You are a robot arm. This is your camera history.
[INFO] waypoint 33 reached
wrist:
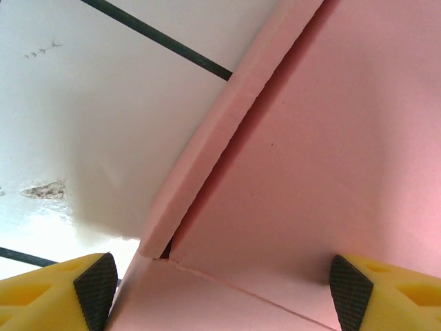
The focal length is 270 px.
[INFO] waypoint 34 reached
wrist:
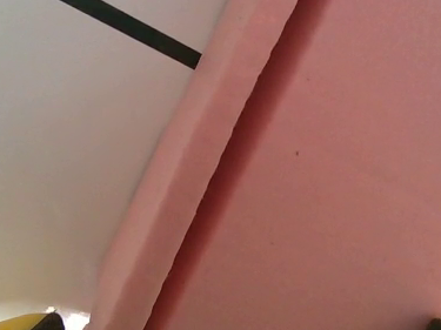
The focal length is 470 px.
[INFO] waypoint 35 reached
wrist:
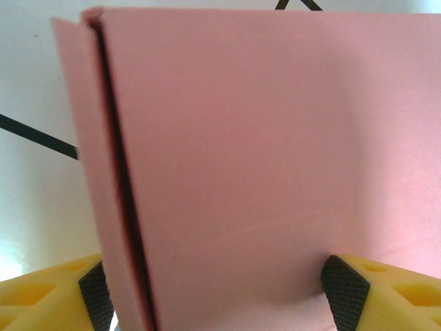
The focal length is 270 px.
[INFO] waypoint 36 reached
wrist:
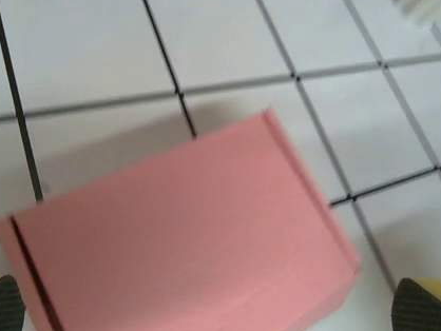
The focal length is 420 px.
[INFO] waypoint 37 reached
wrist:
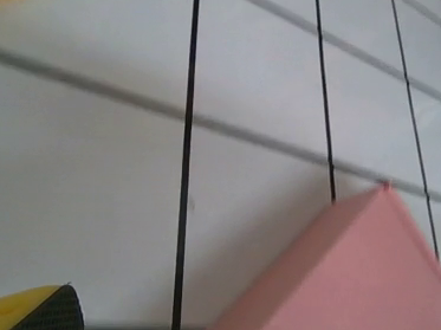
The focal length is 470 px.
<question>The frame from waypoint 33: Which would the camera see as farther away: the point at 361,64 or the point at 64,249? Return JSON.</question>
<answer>{"result": "point at 64,249"}</answer>
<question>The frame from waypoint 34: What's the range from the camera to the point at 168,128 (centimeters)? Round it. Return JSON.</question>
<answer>{"result_cm": 10}</answer>
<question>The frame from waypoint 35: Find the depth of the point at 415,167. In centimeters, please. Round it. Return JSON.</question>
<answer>{"result_cm": 9}</answer>
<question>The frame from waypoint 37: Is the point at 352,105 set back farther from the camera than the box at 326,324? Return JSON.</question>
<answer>{"result": true}</answer>
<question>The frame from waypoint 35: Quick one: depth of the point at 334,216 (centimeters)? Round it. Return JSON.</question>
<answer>{"result_cm": 8}</answer>
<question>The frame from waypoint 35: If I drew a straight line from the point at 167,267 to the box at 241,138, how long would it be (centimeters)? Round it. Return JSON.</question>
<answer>{"result_cm": 4}</answer>
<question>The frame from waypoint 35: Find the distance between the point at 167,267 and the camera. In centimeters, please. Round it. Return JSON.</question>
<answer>{"result_cm": 7}</answer>
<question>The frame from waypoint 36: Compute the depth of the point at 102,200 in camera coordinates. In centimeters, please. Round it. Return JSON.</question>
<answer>{"result_cm": 19}</answer>
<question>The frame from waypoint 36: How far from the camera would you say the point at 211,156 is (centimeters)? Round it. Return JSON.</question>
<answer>{"result_cm": 22}</answer>
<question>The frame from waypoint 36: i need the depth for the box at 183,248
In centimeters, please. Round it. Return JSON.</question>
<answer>{"result_cm": 20}</answer>
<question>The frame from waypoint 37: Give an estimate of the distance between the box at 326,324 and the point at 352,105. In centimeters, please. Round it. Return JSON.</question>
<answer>{"result_cm": 17}</answer>
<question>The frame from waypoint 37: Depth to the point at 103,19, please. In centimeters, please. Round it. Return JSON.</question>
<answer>{"result_cm": 23}</answer>
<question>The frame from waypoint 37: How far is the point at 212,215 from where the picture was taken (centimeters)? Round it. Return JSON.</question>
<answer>{"result_cm": 22}</answer>
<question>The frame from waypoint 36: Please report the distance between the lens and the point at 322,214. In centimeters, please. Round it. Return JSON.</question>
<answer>{"result_cm": 23}</answer>
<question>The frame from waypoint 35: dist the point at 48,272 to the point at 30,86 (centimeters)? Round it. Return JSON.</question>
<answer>{"result_cm": 6}</answer>
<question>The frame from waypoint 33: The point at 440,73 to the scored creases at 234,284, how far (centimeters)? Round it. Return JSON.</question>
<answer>{"result_cm": 10}</answer>
